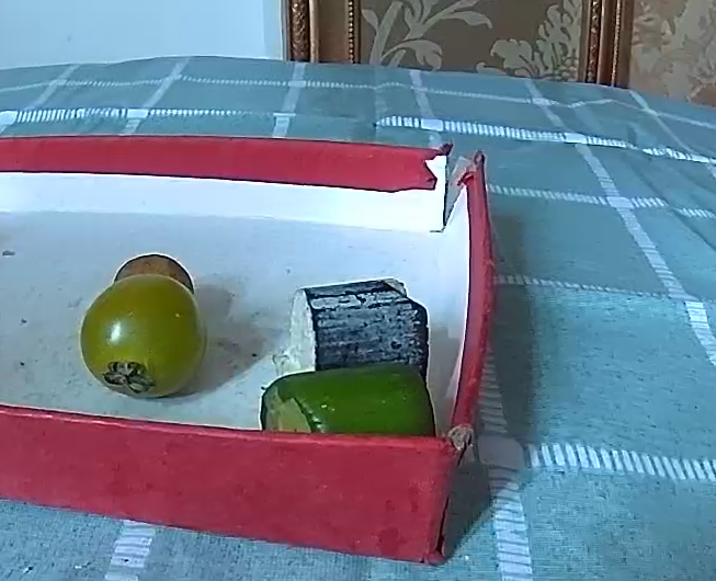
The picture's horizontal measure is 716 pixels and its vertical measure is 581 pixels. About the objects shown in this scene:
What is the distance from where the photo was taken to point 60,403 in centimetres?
22.0

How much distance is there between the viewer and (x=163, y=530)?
0.18 metres

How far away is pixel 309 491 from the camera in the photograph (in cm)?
16.7

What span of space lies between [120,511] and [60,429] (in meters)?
0.03

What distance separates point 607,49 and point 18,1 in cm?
68.4

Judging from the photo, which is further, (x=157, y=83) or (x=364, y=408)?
(x=157, y=83)

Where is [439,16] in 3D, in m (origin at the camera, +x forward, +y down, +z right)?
(0.875, -0.303, 0.099)

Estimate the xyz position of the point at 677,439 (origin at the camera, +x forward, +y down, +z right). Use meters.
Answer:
(0.228, 0.040, 0.096)

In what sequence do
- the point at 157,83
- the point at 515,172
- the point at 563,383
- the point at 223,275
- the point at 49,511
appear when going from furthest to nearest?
the point at 157,83 → the point at 515,172 → the point at 223,275 → the point at 563,383 → the point at 49,511

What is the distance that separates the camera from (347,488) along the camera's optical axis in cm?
16.5

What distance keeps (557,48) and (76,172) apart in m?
0.73

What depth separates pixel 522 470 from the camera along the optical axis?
0.687 ft

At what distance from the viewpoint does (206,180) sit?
334 mm

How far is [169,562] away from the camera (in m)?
0.17

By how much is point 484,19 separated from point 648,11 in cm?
26.8

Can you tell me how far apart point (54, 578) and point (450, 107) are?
433 millimetres

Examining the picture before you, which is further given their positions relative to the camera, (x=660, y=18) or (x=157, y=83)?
(x=660, y=18)

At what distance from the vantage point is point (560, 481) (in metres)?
0.21

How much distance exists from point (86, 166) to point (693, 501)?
10.57 inches

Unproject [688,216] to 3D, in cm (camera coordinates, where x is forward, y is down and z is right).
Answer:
(39.7, -4.2, 17.0)

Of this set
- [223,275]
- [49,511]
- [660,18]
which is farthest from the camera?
[660,18]

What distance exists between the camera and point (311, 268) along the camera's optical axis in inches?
11.82
